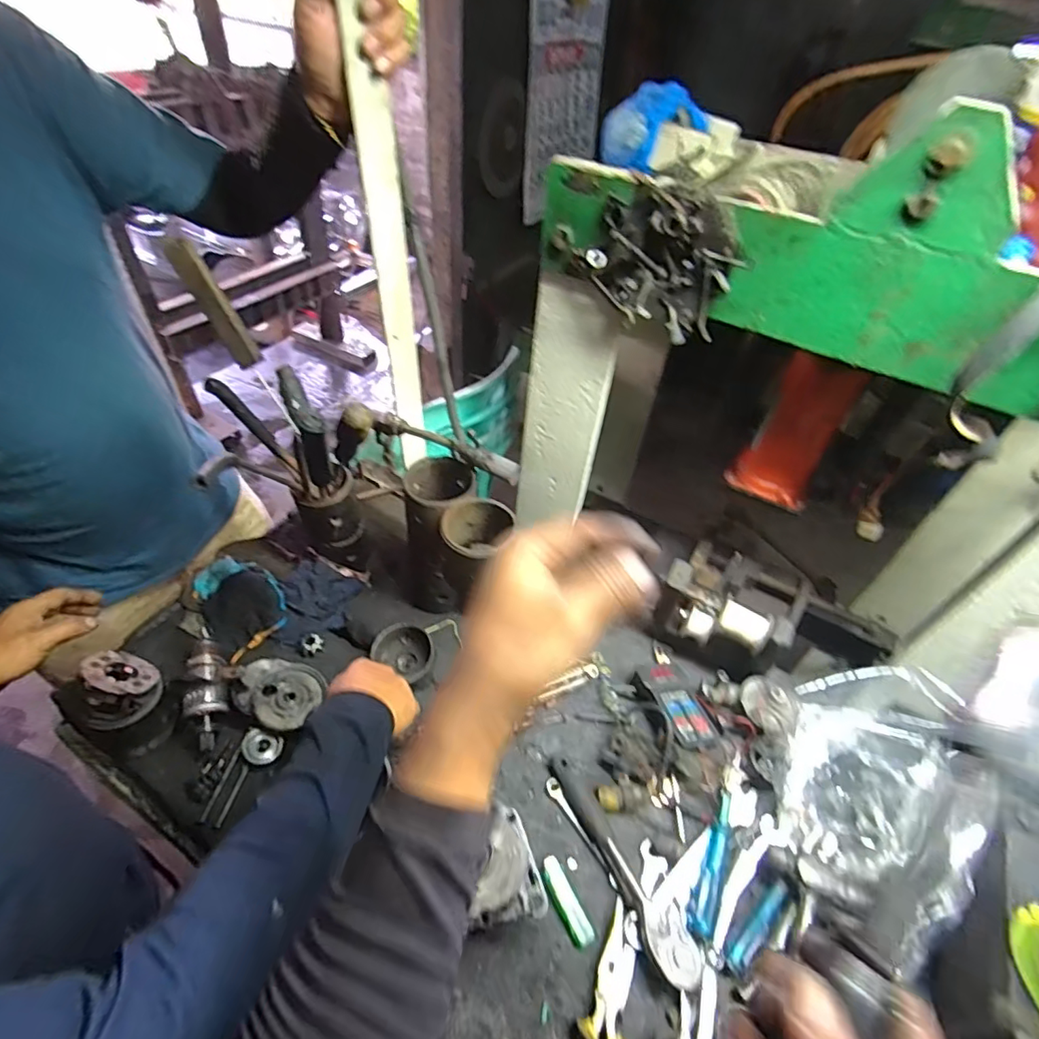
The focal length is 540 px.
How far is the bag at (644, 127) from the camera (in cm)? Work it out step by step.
Opposite edges: (599, 160), (691, 96)
Physical size: about 13.9 cm
Size in pixels = sqrt((691 - 599)^2 + (160 - 96)^2) = 112 px
Depth = focal length * physical size / size in pixels = 540 * 13.9 / 112 = 67.0 cm
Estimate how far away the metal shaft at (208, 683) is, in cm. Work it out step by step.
Opposite edges: (206, 629), (205, 754)
Physical size: about 15.7 cm
Size in pixels = sqrt((206 - 205)^2 + (754 - 629)^2) = 125 px
Depth = focal length * physical size / size in pixels = 540 * 15.7 / 125 = 67.8 cm
